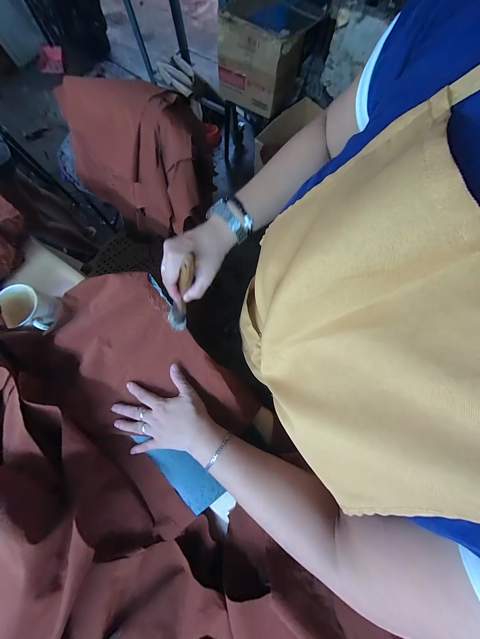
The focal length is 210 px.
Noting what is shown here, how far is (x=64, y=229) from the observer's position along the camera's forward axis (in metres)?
1.091

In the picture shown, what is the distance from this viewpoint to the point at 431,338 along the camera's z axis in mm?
116

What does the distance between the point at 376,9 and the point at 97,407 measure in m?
1.543

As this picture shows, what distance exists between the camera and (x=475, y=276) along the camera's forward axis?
0.335 feet

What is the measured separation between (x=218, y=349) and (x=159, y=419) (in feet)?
2.726

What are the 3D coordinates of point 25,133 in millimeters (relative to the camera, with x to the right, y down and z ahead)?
(-1473, -1279, 1461)

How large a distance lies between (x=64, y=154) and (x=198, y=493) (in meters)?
1.130

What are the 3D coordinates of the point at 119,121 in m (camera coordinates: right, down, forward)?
(-0.333, -0.547, 0.588)

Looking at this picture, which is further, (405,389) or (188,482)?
(188,482)

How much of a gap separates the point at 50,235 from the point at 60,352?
998 mm

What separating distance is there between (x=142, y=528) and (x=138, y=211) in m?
0.820

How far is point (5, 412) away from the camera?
1.053 feet

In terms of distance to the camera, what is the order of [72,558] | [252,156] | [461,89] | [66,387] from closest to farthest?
[461,89]
[72,558]
[66,387]
[252,156]

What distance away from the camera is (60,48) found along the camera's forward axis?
1559 mm

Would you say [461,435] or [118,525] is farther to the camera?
[118,525]

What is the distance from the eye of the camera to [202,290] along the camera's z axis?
1.068 feet

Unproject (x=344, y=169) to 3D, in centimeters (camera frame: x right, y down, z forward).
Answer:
(7.3, -10.5, 14.9)

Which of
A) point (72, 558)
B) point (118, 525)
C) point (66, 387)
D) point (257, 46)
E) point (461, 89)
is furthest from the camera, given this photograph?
point (257, 46)

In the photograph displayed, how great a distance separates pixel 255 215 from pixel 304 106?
1.246 metres

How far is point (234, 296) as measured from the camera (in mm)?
1277

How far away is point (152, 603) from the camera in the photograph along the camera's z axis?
273 millimetres

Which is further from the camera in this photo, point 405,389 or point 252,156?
point 252,156

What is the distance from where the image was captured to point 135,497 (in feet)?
1.071
